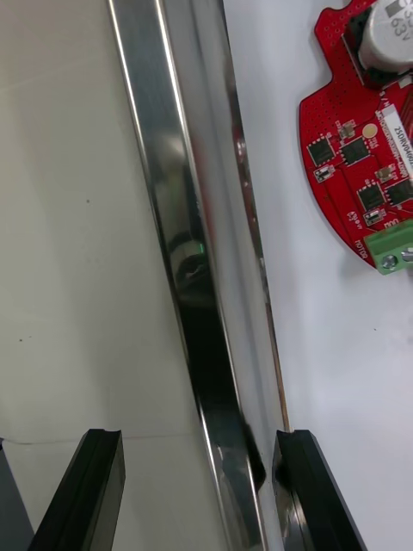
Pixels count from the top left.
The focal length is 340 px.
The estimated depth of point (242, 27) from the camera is 89 millimetres.
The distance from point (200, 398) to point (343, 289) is 56 millimetres.
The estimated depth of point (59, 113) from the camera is 101 millimetres.
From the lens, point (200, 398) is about 89 millimetres away.
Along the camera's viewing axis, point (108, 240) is 111 millimetres out.
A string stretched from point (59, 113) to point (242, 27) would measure 57 millimetres.
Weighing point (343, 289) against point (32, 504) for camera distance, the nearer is point (343, 289).
